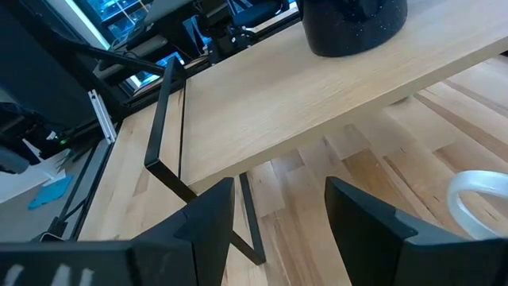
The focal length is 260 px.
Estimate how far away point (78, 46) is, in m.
0.612
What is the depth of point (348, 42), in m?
0.217
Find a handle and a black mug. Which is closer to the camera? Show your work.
Handle: pixel (486, 182), depth ≈ 15.4 cm
Black mug: pixel (348, 25), depth ≈ 20.9 cm
Depths: 15.4 < 20.9
Answer: handle
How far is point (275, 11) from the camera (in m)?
2.331
